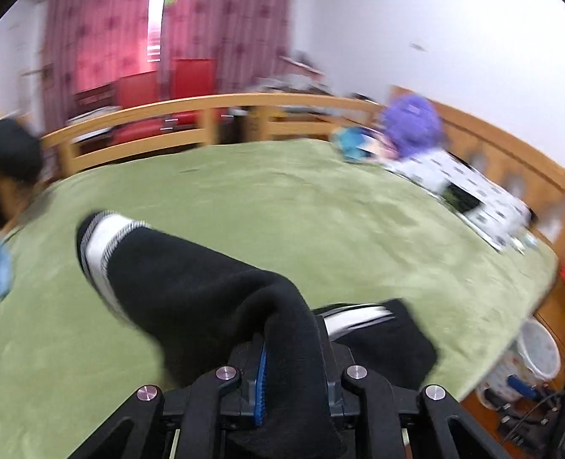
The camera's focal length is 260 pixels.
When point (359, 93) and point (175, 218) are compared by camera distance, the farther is point (359, 93).
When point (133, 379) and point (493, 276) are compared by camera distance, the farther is point (493, 276).
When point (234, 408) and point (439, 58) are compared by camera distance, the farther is point (439, 58).
